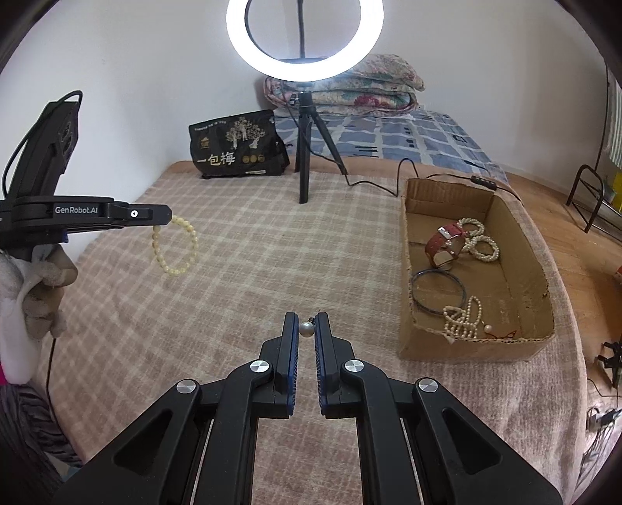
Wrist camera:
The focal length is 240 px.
> Estimate the distance from the camera to the spot at (x=403, y=75). Answer in a sentence.
The depth is 71.0 cm.
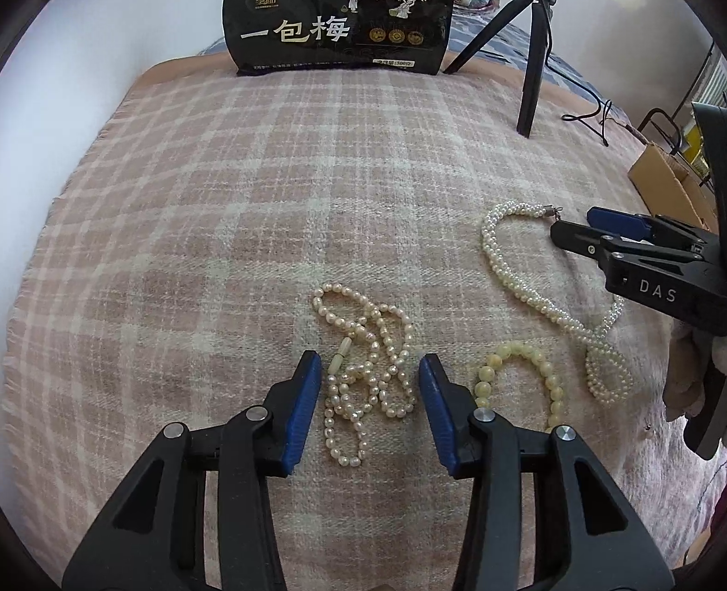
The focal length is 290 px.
> Estimate the distance from the camera to the spot at (x=449, y=426). Answer in a sentence.
The depth is 7.4 cm.
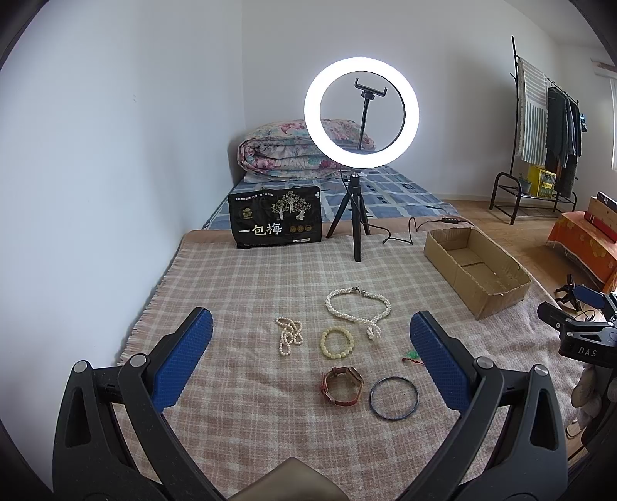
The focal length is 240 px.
> Estimate the distance from the camera to the spot at (x=289, y=48). Answer in a sentence.
The depth is 126.1 cm.
